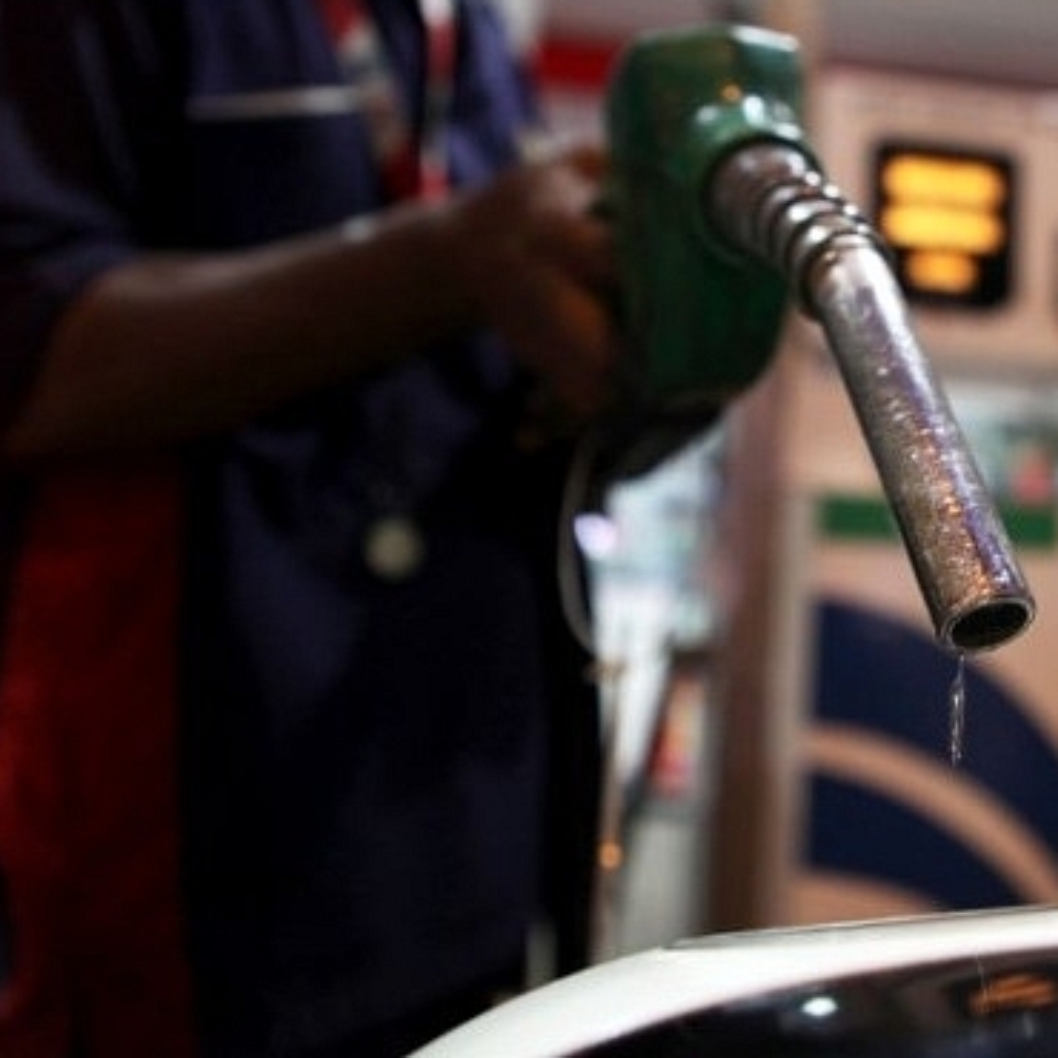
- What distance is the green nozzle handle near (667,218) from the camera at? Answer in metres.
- 1.109m
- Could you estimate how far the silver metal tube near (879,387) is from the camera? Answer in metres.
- 0.821m
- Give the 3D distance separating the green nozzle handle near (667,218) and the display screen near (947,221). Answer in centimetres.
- 192.6cm
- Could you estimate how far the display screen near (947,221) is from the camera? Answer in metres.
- 3.008m
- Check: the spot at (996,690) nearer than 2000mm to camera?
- no
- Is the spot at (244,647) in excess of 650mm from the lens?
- yes
